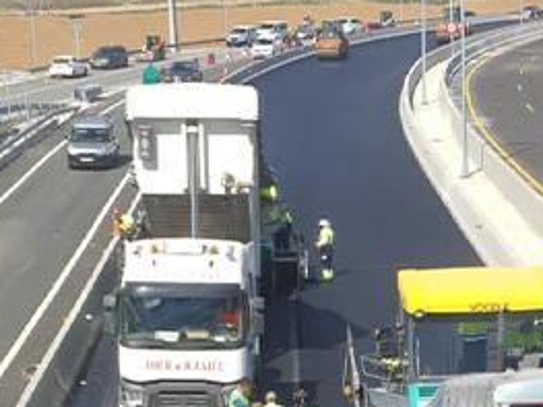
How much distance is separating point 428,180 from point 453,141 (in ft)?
25.0

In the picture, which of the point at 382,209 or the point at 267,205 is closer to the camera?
the point at 267,205

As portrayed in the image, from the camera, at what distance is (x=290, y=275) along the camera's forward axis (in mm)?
27218

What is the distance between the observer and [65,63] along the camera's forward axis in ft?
258

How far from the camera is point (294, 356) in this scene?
891 inches

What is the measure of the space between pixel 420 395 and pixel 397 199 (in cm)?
2349

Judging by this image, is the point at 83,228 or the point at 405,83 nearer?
the point at 83,228

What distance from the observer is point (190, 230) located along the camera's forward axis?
23807 millimetres

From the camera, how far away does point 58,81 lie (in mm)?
77932

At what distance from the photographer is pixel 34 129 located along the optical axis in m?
51.2

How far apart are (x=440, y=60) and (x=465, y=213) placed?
131 ft

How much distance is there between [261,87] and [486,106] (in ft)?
41.3

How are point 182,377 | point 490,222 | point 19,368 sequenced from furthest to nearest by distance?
point 490,222, point 19,368, point 182,377

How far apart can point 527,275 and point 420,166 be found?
28.0 m

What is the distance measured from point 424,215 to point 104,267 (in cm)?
1025

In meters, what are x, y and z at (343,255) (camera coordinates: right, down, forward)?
(1.83, 1.31, 30.53)

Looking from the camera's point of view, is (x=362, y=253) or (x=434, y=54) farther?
(x=434, y=54)

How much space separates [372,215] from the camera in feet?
115

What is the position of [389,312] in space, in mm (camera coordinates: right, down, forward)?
(2511, 2335, 25604)

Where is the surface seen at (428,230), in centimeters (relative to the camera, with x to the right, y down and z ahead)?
(436, 74, 3333)

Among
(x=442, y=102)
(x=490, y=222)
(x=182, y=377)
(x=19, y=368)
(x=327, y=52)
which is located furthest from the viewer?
(x=327, y=52)

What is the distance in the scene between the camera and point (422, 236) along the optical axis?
3250cm

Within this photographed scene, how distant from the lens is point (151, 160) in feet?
78.2
